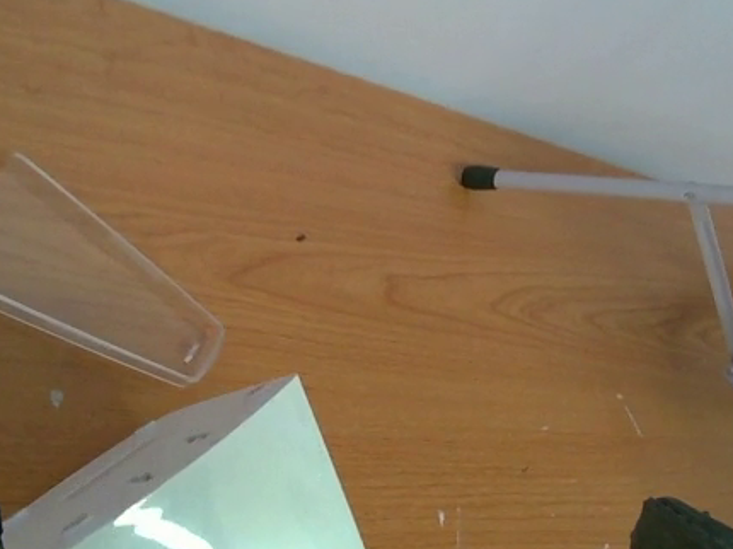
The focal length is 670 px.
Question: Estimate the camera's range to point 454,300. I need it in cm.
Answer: 46 cm

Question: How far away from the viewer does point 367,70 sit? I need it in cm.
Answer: 54 cm

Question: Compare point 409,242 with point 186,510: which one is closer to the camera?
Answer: point 186,510

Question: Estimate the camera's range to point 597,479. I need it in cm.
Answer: 44 cm

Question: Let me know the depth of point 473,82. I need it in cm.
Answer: 57 cm

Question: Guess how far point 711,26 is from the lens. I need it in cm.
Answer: 57 cm

